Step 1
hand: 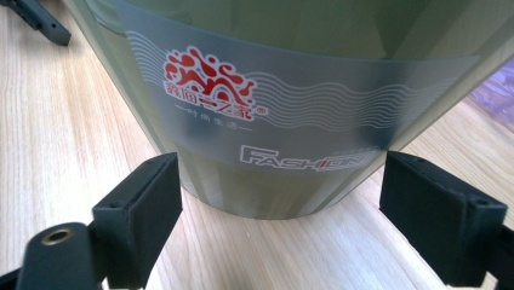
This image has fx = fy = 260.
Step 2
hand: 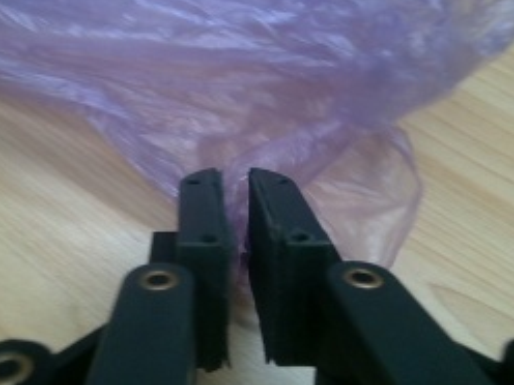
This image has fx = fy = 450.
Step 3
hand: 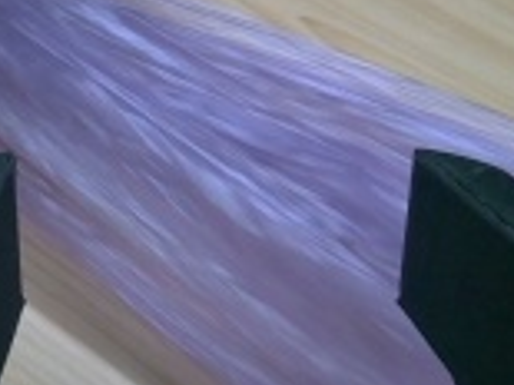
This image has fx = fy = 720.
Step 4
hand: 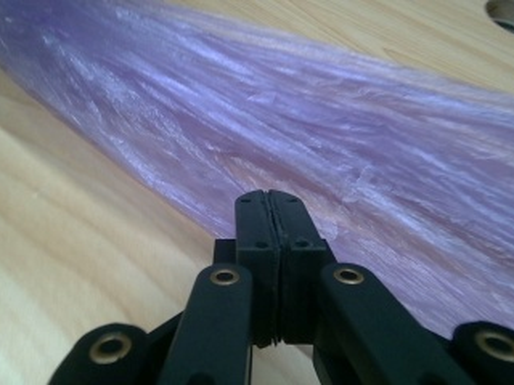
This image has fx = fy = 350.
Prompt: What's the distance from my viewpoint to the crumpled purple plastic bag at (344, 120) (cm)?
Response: 15.9cm

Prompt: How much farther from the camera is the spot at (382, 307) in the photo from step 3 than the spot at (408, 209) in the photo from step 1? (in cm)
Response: 10.6cm

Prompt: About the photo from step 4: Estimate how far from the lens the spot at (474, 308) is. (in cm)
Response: 10.6cm

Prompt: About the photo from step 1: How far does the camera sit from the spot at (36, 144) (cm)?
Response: 17.2cm

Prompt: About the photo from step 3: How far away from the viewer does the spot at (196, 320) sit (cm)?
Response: 17.3cm

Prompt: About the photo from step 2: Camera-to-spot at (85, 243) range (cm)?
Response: 10.9cm

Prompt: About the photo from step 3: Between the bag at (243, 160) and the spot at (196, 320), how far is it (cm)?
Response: 5.1cm

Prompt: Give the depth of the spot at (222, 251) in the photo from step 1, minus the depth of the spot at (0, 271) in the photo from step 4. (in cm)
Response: 3.4cm

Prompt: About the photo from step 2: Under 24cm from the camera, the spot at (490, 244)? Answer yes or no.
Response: yes

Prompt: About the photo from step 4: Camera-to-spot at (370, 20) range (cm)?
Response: 21.3cm

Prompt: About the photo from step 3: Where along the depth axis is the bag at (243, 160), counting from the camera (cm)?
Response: 20.5cm

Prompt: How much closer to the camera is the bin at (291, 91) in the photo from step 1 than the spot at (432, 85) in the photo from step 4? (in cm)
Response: 12.5cm

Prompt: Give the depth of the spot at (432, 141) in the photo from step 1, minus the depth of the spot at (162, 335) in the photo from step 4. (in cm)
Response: 14.0cm

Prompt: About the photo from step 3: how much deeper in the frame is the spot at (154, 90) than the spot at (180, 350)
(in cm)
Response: 4.3cm

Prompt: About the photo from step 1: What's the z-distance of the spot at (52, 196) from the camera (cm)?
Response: 15.3cm

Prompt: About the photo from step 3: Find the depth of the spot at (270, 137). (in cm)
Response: 21.1cm

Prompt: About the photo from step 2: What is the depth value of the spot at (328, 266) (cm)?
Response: 7.5cm

